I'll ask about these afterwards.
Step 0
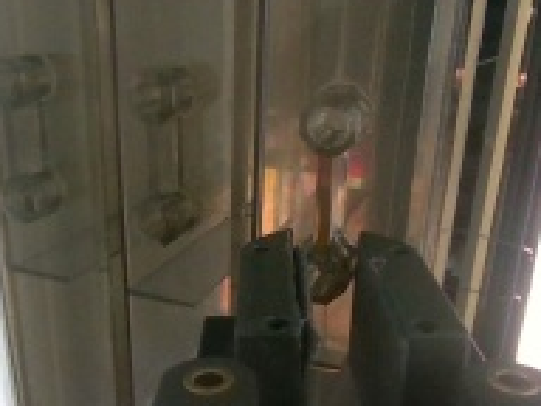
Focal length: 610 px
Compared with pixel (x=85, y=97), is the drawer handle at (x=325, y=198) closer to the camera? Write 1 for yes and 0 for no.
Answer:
1
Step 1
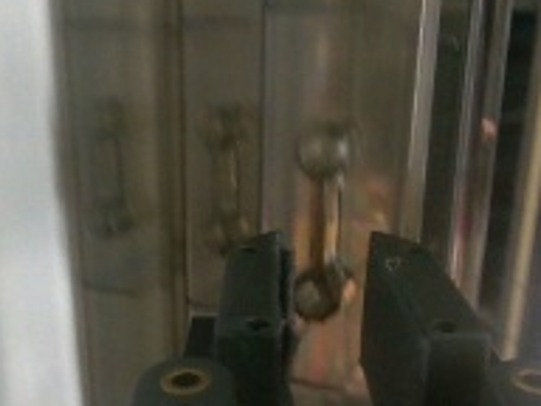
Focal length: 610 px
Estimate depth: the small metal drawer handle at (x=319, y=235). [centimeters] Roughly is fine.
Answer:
12
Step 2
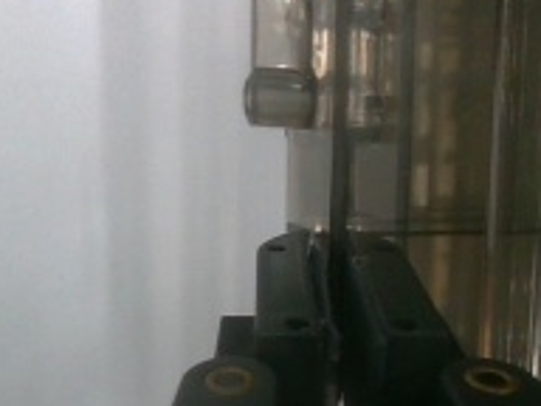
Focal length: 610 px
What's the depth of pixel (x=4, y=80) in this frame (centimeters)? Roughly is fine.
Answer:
18
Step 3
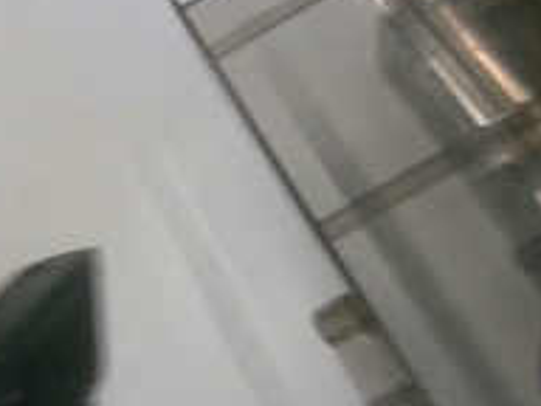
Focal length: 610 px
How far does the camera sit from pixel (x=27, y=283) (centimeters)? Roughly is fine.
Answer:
8
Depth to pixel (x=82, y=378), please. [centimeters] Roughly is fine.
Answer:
8
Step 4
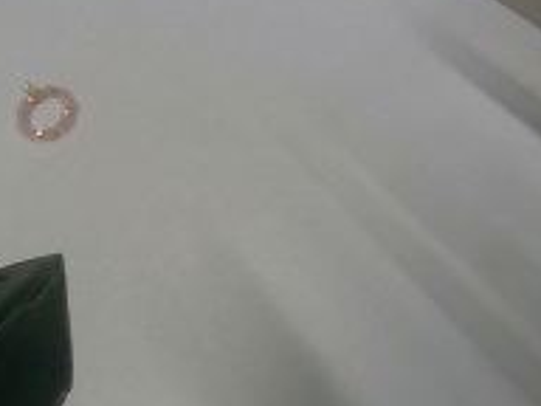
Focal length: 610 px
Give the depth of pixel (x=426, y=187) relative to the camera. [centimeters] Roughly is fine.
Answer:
21
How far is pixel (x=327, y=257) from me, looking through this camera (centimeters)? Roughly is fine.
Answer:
20
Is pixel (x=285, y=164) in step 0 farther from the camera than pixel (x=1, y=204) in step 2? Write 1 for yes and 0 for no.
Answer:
0
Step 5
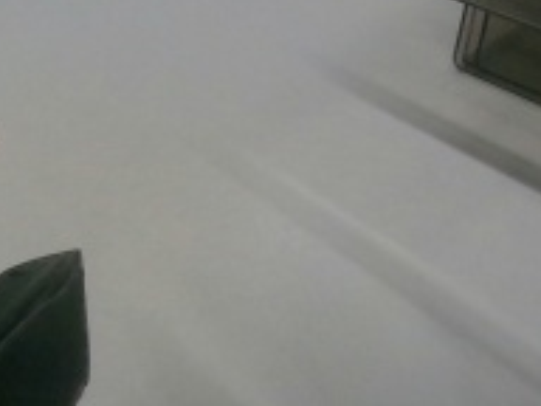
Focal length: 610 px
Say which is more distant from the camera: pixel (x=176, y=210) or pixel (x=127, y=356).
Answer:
pixel (x=176, y=210)
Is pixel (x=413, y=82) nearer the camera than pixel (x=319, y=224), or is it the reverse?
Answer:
pixel (x=319, y=224)
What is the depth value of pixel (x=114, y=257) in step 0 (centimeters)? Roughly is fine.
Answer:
14
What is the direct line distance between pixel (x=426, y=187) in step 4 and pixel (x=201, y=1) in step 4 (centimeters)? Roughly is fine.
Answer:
14
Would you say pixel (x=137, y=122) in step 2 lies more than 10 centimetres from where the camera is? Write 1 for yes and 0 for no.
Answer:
1
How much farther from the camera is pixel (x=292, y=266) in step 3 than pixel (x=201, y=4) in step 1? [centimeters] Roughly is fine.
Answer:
10
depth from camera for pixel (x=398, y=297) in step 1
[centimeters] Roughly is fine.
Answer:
9
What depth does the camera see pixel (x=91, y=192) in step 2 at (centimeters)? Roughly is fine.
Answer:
18
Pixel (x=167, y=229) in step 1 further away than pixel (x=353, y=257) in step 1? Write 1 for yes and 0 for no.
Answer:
1
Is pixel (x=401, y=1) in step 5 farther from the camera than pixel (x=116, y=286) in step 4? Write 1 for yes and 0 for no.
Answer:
1
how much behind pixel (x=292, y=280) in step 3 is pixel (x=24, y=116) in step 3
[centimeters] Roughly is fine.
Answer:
5
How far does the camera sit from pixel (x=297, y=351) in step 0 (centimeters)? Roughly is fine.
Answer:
8
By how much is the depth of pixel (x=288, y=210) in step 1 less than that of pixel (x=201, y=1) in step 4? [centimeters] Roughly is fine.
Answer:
14
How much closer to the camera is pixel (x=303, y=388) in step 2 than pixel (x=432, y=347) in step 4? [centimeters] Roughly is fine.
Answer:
10
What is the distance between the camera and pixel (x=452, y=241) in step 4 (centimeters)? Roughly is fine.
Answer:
19
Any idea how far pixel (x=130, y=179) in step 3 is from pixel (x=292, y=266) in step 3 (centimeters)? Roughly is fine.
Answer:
8
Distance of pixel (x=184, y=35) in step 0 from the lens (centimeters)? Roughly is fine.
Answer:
12
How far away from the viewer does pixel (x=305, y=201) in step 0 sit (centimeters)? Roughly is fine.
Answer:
11
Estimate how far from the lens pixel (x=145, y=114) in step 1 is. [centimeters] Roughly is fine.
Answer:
16
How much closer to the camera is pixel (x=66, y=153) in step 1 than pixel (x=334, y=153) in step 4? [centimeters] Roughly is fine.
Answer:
5
